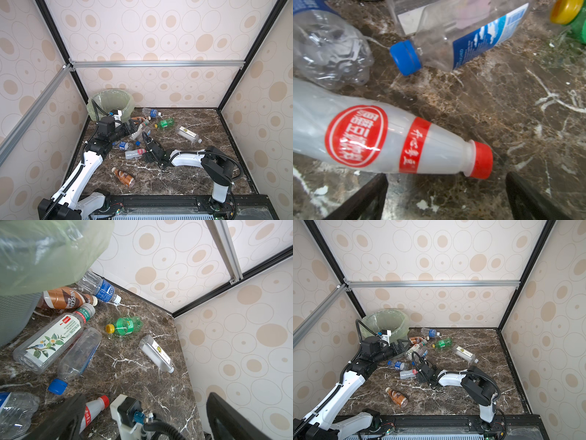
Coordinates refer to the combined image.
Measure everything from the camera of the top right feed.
**Move the end effector until it points at the whitish red-labelled bottle located at <366, 137> — how far in each direction, sideways and vertical? Report lengths in inches. No need to be exact.**
Translate 2 inches to the left and 1 inch up.

**Give the depth of the whitish red-labelled bottle located at <366, 137> relative to the camera. Report lengths in inches. No need to be exact.**
3 inches, roughly.

